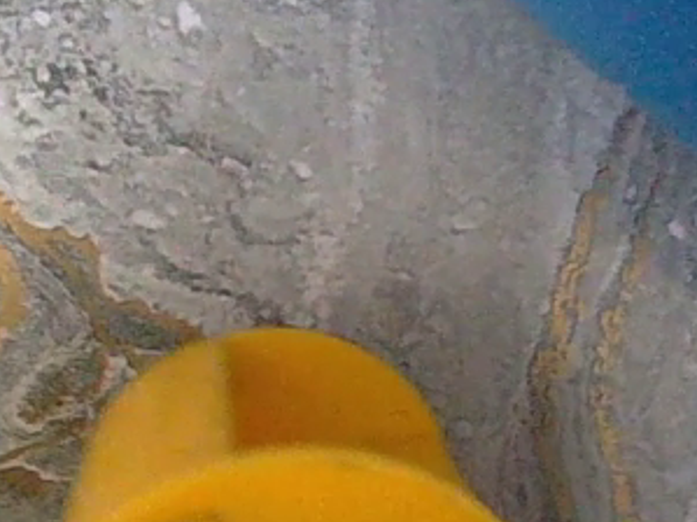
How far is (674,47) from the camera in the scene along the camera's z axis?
0.091 m

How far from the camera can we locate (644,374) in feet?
0.322

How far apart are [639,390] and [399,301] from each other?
28 mm

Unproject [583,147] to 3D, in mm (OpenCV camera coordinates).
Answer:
(23, -11, 92)

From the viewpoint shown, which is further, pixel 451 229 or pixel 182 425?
pixel 451 229

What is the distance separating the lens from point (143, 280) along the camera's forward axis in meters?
0.087

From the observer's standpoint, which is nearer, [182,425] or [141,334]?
[182,425]

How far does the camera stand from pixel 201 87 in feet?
0.276

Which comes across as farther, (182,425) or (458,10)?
(458,10)

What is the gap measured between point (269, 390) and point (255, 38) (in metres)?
0.033

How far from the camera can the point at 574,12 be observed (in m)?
0.090

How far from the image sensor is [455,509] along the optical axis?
5.9cm

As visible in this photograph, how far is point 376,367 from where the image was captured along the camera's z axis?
0.086m

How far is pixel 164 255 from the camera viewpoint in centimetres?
8.7

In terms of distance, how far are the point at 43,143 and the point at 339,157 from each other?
28 millimetres

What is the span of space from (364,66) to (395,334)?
2.7 centimetres

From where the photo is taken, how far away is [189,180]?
0.282 ft

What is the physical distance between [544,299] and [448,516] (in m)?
0.040

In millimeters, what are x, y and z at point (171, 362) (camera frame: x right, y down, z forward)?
(-17, 10, 85)

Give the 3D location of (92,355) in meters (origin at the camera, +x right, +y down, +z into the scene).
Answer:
(-0.025, 0.009, 0.088)
